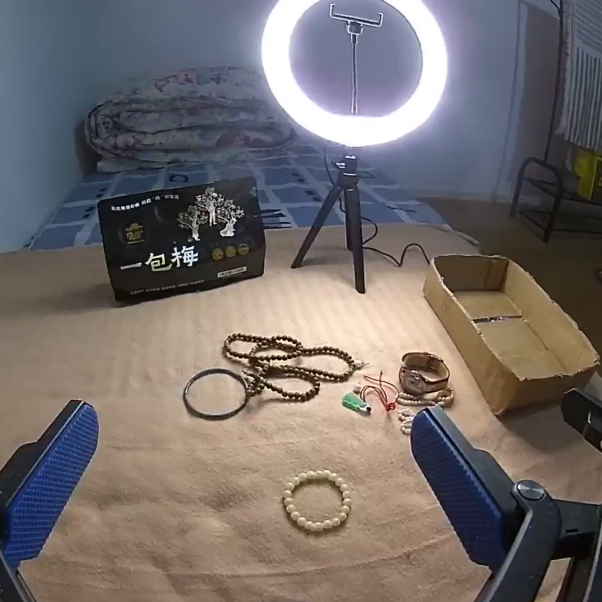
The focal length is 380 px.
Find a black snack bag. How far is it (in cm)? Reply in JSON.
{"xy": [172, 239], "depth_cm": 53.0}
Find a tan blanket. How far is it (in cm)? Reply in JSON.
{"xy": [175, 539], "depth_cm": 26.5}
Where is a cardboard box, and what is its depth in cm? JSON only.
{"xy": [524, 350], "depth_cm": 42.5}
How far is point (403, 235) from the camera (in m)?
0.736
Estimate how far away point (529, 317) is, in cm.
47.1
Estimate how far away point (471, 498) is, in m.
0.068
